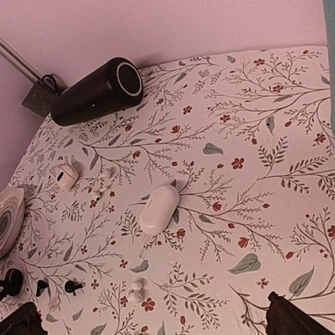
| end effector tip to the white oval case at (158, 209) distance | 22.7 cm |
